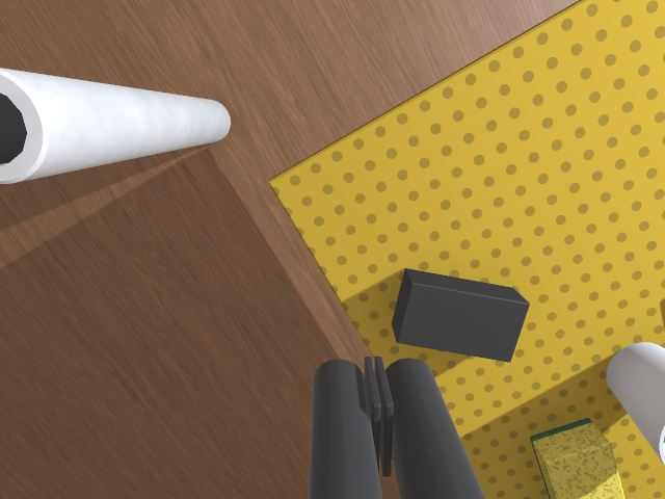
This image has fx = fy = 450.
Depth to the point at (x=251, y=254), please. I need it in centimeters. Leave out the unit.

108

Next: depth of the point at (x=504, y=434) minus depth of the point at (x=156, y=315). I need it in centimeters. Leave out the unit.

-66

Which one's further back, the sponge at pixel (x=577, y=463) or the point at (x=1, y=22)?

point at (x=1, y=22)

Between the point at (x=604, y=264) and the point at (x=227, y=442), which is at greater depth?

point at (x=227, y=442)

